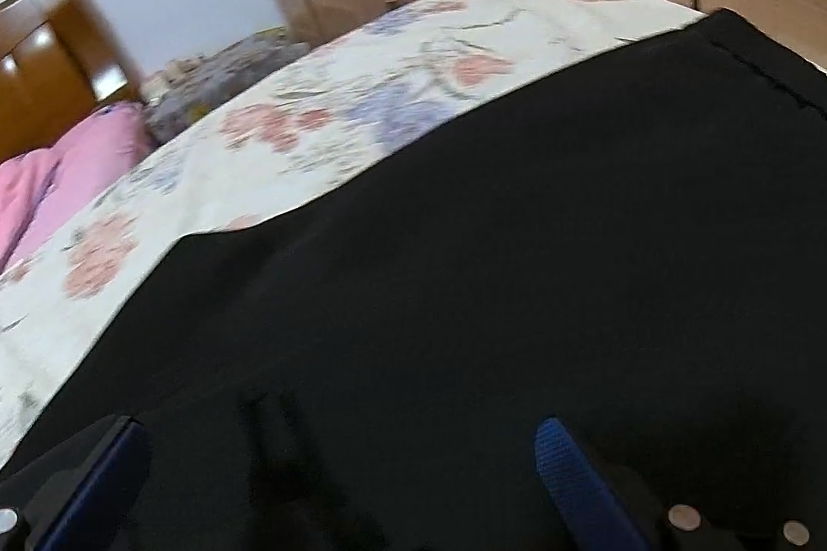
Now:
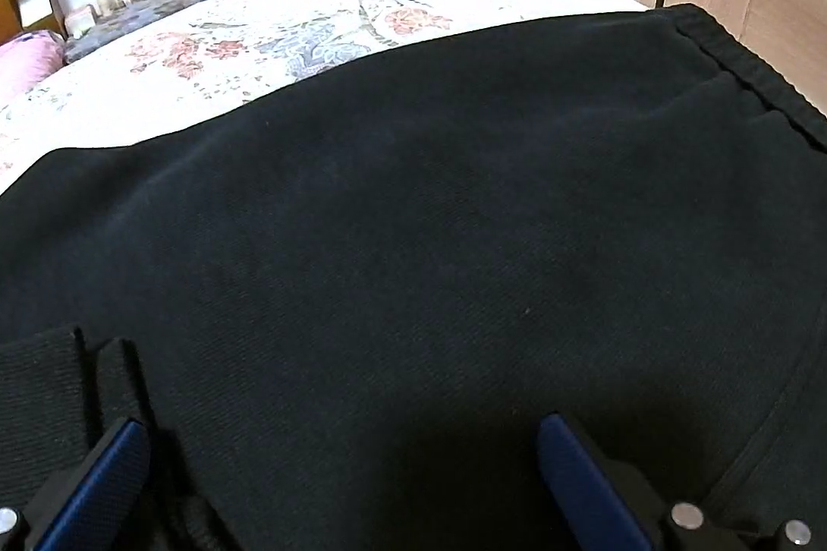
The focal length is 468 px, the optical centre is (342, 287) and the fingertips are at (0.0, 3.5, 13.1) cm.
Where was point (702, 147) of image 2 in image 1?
[740, 159]
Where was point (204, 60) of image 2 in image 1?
[296, 132]
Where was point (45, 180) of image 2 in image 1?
[181, 264]
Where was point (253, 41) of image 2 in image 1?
[337, 108]
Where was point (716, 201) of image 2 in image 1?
[755, 210]
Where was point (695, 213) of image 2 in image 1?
[736, 226]
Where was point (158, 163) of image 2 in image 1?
[282, 240]
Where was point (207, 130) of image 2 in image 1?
[322, 205]
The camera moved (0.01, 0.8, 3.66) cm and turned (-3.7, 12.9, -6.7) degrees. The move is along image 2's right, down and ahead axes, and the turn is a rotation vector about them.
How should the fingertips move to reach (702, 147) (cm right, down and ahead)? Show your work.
Same point in image 1: (740, 159)
Lens distortion: too large to triangulate
Depth ≈ 15.2 cm
Right of the camera ≈ 15.7 cm
Down from the camera ≈ -6.1 cm
From the fingertips = (right, down, depth) - fingertips = (15.7, -6.1, 15.2) - (0.0, 3.5, 13.1) = (15.7, -9.6, 2.1) cm
Between the fingers? no
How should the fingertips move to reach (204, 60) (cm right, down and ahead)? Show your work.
Same point in image 1: (296, 132)
Lens distortion: too large to triangulate
Depth ≈ 28.3 cm
Right of the camera ≈ -9.5 cm
Down from the camera ≈ -15.6 cm
From the fingertips = (right, down, depth) - fingertips = (-9.5, -15.6, 28.3) - (0.0, 3.5, 13.1) = (-9.5, -19.1, 15.2) cm
Between the fingers? no
